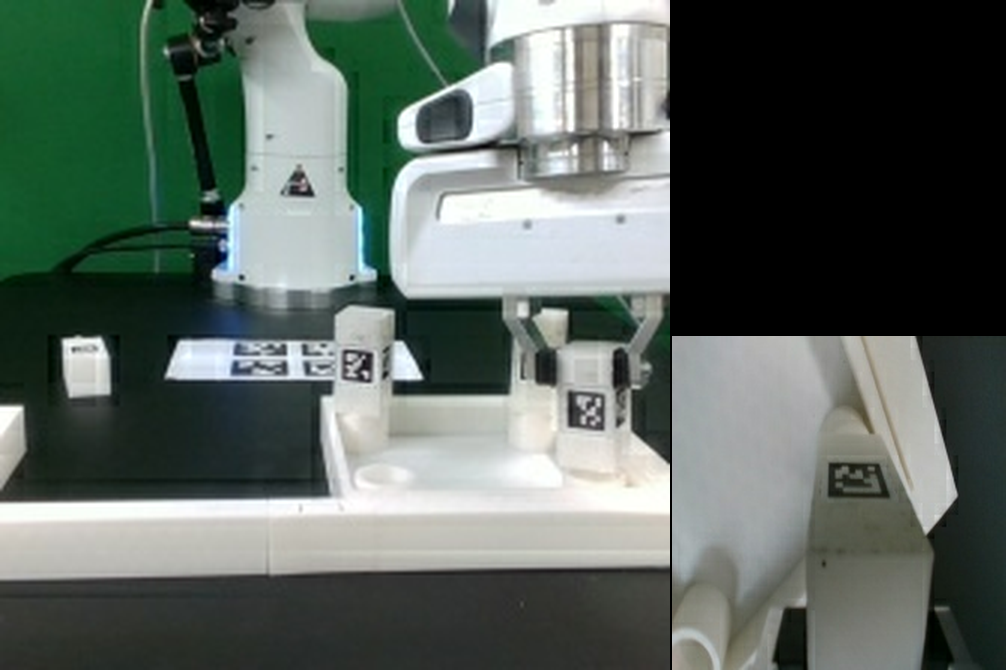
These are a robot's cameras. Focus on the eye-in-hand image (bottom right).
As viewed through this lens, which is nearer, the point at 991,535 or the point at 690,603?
the point at 690,603

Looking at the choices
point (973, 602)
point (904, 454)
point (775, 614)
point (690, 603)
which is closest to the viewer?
point (775, 614)

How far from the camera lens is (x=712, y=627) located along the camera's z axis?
0.482 ft

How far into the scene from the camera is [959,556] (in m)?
0.184

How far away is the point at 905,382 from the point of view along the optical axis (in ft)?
0.390

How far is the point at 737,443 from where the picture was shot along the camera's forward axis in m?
0.143

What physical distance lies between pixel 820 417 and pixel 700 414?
0.069 metres

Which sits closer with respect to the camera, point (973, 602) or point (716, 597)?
point (716, 597)

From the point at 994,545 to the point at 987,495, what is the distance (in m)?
0.028

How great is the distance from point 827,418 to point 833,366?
0.017m

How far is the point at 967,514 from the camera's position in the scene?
0.578 feet

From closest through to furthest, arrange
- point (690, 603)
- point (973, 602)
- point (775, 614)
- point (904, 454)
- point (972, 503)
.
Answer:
point (775, 614), point (904, 454), point (690, 603), point (972, 503), point (973, 602)

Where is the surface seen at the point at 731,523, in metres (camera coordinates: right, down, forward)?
(-0.072, 0.008, 0.154)

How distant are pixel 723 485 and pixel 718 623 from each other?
1.97 inches

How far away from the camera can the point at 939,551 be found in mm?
181

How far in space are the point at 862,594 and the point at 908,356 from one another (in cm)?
8.3

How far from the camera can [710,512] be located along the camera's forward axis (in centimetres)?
15.1

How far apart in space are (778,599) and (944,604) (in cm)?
13.1

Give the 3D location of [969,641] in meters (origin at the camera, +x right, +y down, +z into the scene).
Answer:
(0.112, 0.069, 0.206)

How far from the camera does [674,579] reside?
0.157 m

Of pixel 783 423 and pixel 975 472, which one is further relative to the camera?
pixel 975 472

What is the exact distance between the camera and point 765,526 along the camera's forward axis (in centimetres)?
15.7

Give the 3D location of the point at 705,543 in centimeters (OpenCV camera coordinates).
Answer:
(-8.9, 1.6, 15.5)
